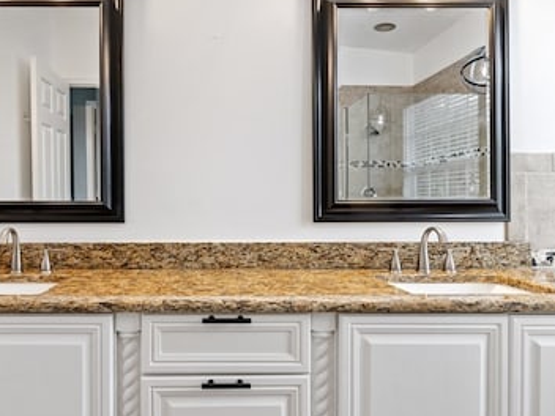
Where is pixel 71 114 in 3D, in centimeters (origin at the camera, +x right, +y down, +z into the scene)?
(-78, -35, 189)

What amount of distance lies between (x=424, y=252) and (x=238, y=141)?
31.1 inches

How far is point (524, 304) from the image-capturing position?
1547 mm

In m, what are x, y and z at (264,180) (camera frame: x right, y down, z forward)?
(-0.06, -0.11, 2.04)

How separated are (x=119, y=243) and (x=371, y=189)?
98cm

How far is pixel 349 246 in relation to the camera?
81.5 inches

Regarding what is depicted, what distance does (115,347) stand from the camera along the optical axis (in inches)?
56.0

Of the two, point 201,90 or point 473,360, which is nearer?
point 473,360

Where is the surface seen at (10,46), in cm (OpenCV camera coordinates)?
(-101, -61, 185)

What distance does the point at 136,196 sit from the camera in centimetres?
196

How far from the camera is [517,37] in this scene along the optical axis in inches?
85.2

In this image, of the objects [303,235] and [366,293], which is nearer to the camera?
[366,293]

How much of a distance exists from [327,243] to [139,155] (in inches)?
31.2

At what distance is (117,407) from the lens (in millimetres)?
1425

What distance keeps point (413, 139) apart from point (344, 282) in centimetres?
65

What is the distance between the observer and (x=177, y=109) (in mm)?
1976

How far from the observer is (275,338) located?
58.5 inches

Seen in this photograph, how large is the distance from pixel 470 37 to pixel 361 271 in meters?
0.98

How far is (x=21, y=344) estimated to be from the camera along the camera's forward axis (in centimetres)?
136

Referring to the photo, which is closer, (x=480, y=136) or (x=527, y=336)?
(x=527, y=336)

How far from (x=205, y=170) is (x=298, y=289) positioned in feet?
2.07
